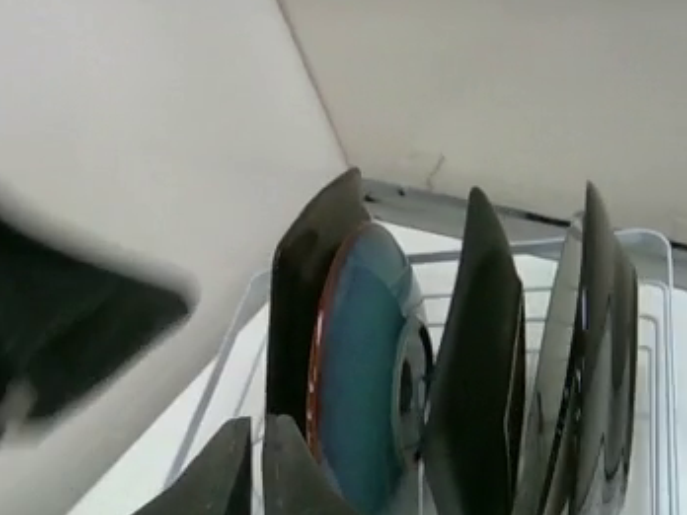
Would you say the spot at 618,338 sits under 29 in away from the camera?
Yep
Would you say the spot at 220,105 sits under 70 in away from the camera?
Yep
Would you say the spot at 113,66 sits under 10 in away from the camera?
Nope
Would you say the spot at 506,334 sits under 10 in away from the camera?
Nope
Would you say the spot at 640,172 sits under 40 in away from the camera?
Yep
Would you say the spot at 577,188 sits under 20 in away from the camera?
Nope
